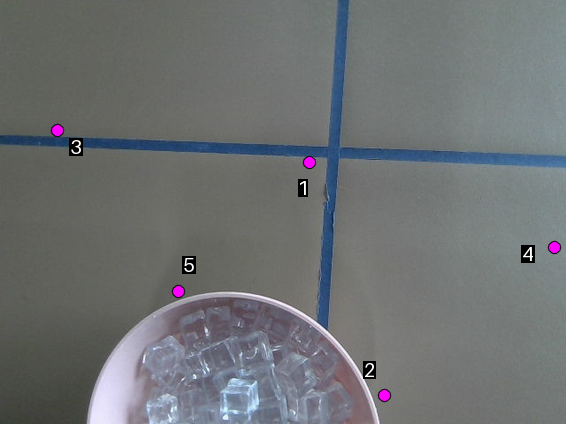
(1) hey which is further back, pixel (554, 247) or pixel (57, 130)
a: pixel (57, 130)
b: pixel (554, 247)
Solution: a: pixel (57, 130)
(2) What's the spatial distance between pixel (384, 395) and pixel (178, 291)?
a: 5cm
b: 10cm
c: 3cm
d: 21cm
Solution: d: 21cm
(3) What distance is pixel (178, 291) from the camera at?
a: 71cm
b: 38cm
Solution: b: 38cm
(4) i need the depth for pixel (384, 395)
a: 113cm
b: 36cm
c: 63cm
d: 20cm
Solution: b: 36cm
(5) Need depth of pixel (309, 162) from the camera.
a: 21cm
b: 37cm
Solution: b: 37cm
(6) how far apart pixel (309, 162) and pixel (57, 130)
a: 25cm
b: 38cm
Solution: a: 25cm
